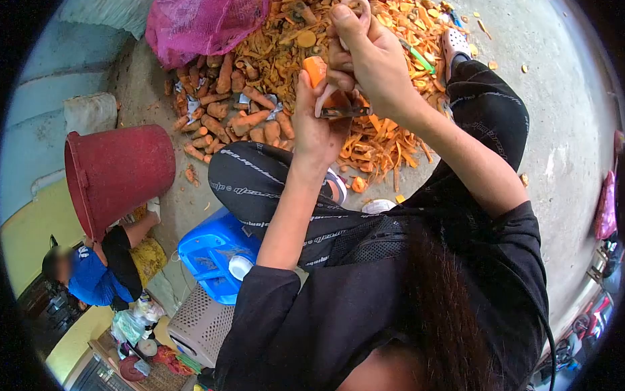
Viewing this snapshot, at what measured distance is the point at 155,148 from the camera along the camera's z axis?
2.265 ft

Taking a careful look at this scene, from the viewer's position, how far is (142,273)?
87.1 cm

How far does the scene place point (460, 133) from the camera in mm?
167

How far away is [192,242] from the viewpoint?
48.6 centimetres

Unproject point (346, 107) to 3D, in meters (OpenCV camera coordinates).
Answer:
(0.038, -0.100, 0.216)

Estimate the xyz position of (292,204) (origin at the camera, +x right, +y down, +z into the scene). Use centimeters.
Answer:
(-2.7, 1.2, 27.3)

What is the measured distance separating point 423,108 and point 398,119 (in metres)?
0.029

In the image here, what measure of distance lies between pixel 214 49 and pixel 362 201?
687mm

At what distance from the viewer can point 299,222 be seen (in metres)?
0.297

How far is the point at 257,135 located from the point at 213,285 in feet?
1.689

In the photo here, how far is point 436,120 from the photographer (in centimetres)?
16.6

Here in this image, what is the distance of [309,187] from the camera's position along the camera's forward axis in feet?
0.882

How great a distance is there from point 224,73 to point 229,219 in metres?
0.493

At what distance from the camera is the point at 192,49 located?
431 mm

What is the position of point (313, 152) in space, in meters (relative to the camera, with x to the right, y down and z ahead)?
(0.002, -0.049, 0.235)

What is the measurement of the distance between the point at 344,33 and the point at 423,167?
0.598 m

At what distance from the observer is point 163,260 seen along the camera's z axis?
43.27 inches
